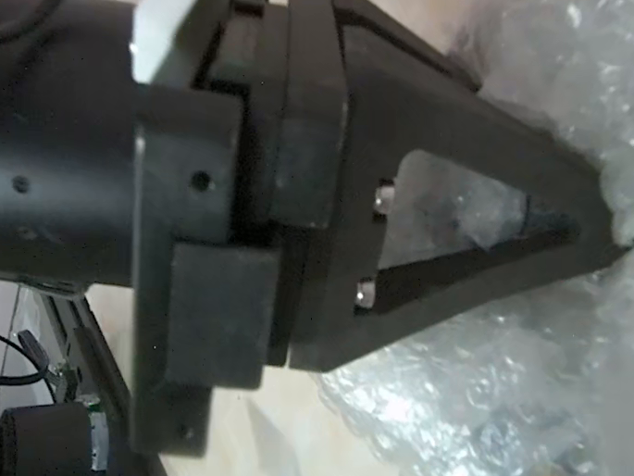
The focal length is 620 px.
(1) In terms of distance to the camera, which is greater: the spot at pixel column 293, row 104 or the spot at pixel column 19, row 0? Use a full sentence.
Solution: Seen from the camera, of the spot at pixel column 293, row 104 and the spot at pixel column 19, row 0 the further one is the spot at pixel column 19, row 0.
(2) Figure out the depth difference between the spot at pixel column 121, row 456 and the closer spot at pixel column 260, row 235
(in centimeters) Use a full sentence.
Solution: Relative to the camera, the spot at pixel column 121, row 456 is deeper than the spot at pixel column 260, row 235 by 32.6 centimetres.
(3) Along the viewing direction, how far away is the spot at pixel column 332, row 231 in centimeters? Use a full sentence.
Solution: The camera sees the spot at pixel column 332, row 231 at a depth of 11.5 centimetres.
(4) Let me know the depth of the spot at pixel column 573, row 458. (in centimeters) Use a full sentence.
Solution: The spot at pixel column 573, row 458 is at a depth of 12.7 centimetres.
